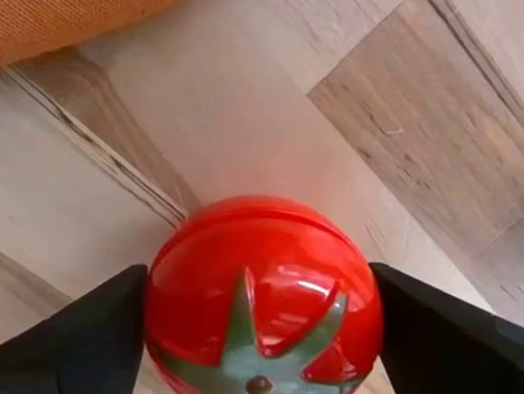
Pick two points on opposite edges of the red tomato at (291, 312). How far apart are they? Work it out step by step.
Real size ≈ 5.0 cm
Opposite edges: (144, 312), (382, 312)
Size in pixels = 382 − 144 = 238 px
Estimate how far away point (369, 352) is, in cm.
8.8
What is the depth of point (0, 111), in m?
0.10
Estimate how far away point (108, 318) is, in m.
0.08
